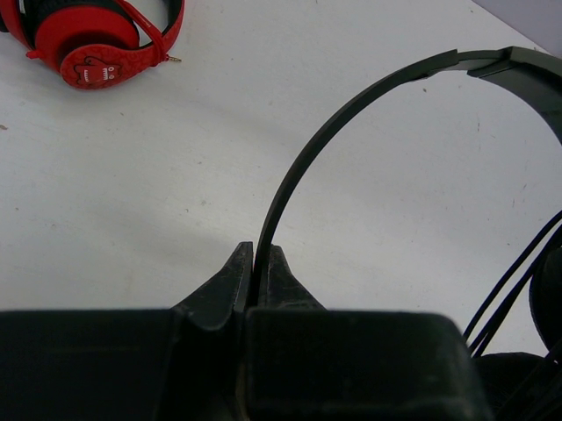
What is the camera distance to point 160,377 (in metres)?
0.038

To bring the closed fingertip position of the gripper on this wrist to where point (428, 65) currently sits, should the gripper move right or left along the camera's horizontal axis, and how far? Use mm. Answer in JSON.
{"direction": "right", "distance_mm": 53}

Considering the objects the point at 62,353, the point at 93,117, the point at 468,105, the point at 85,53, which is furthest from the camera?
the point at 468,105

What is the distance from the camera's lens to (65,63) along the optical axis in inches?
11.51

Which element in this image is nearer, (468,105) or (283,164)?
(283,164)

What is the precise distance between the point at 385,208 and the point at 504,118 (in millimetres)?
298

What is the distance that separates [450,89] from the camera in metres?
0.533

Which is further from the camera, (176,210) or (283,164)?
(283,164)

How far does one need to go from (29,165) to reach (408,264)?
44.7 centimetres

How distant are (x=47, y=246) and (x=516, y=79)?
0.369 m

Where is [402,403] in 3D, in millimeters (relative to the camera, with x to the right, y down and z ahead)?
(11, 16, 29)

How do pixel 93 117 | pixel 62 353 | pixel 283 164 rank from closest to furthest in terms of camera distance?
pixel 62 353
pixel 93 117
pixel 283 164

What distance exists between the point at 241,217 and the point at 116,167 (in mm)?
141

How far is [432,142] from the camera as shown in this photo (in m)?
0.503

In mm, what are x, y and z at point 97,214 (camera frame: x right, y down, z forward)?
(-176, 1, 340)

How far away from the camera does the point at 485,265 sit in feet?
1.634

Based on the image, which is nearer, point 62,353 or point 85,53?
point 62,353

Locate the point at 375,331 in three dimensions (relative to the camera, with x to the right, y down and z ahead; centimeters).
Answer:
(1.0, 1.1, 3.3)

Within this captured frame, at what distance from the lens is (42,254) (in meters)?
0.319

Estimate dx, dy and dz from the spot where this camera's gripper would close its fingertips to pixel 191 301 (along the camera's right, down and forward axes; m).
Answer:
(-0.015, 0.005, -0.064)

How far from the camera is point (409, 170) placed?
0.480 meters

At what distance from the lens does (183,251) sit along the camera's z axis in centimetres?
36.2

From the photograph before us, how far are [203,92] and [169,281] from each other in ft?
0.711

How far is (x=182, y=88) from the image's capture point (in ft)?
1.279

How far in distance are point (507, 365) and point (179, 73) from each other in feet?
1.290

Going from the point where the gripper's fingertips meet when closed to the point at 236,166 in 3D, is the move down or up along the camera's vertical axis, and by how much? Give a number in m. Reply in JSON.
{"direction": "up", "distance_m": 0.072}

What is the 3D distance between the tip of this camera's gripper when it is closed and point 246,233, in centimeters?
24.0
